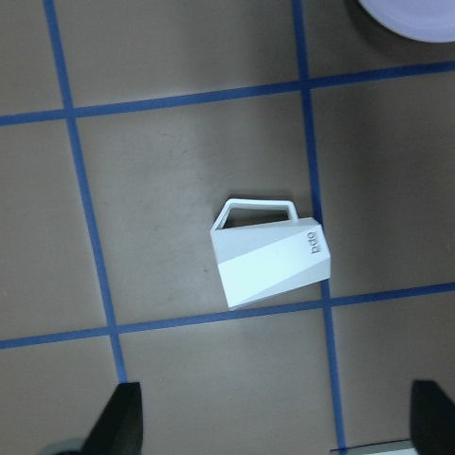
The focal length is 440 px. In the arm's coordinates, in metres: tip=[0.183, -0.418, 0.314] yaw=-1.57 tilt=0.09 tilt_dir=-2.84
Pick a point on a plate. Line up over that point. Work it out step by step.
Plate: at (432, 21)
Going straight down, the gripper lands at: (249, 236)
Offset right in the picture: about 0.183 m
Offset up in the picture: about 0.203 m
Picture right, in the arm's axes = (cos(yaw), sin(yaw)) = (cos(-1.57), sin(-1.57)) = (0.001, -1.000)
Picture up, in the arm's axes = (-sin(yaw), cos(yaw)) = (1.000, 0.001)
Move = offset right * picture right + offset up * picture up = 0.183 * (0.001, -1.000) + 0.203 * (1.000, 0.001) = (0.203, -0.183) m
Goal = tip + move = (0.183, -0.418) + (0.203, -0.183) = (0.386, -0.601) m
Distance to move = sqrt(0.203^2 + (-0.183)^2) = 0.273 m
Lined up before moving (within 0.02 m)? 0.273 >= 0.02, so no
